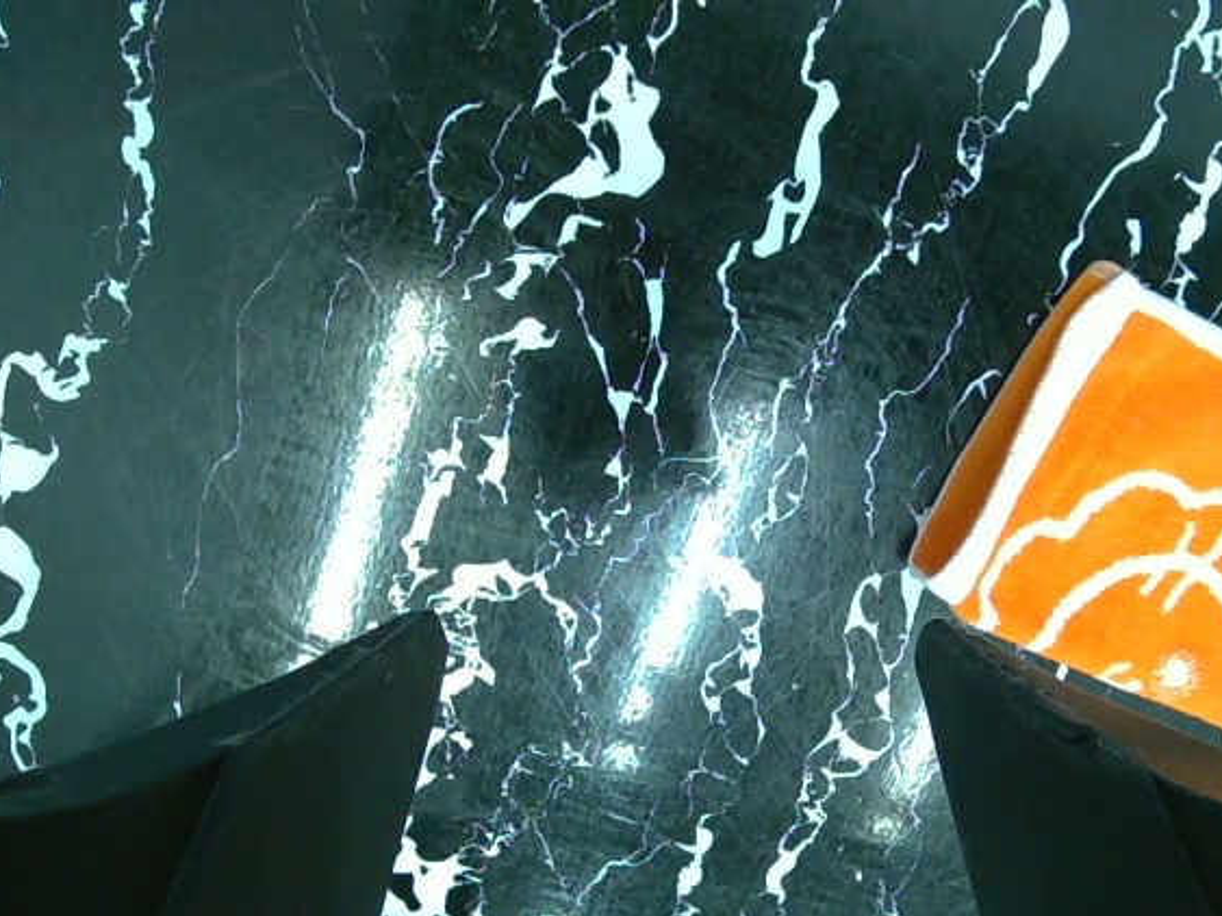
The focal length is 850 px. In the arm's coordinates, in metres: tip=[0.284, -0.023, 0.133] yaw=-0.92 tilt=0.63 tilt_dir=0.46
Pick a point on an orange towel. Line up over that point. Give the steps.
Orange towel: pixel (1157, 511)
Going straight down, the gripper lands at: (630, 494)
Error right in the picture ~ 0.176 m
Error up in the picture ~ -0.006 m
Picture right, in the arm's axes = (cos(yaw), sin(yaw)) = (cos(-0.92), sin(-0.92)) = (0.606, -0.796)
Picture up, in the arm's axes = (-sin(yaw), cos(yaw)) = (0.796, 0.606)
Move = error right * picture right + error up * picture up = 0.176 * (0.606, -0.796) + (-0.006) * (0.796, 0.606) = (0.102, -0.144) m
New position = tip + move = (0.284, -0.023) + (0.102, -0.144) = (0.386, -0.167) m
Length of the move = sqrt(0.102**2 + (-0.144)**2) = 0.176 m
Lined up before moving (within 0.02 m)? 0.176 >= 0.02, so no
